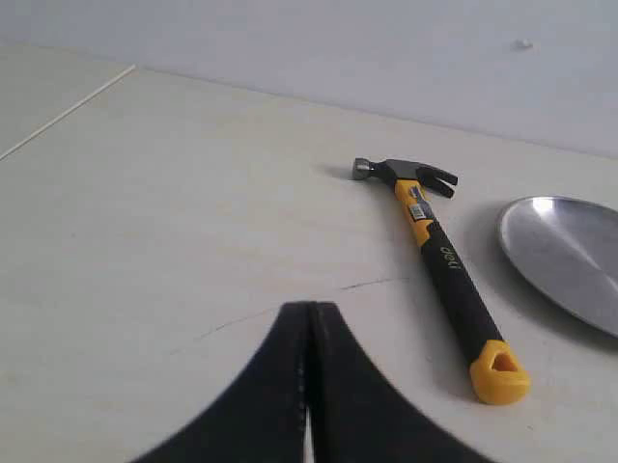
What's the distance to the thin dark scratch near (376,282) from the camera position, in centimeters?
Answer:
Estimated at 38.6 cm.
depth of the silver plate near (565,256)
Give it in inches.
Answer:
Roughly 17.6 in.
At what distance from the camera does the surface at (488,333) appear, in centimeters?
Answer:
32.3 cm.
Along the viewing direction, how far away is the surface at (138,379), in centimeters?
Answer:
28.9 cm, roughly.
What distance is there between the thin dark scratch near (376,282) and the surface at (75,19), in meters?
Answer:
Straight line: 0.581 m.
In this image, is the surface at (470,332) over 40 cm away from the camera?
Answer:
no
